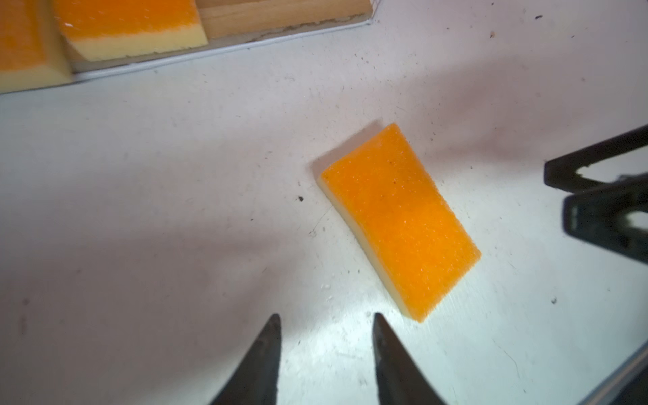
After rotating the image 360 degrees, does the orange-and-yellow sponge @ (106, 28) appear to the left of the orange underside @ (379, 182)?

yes

Which direction, left or right as seen by the camera, moves the orange underside horizontally farther from the orange-and-yellow sponge?

right

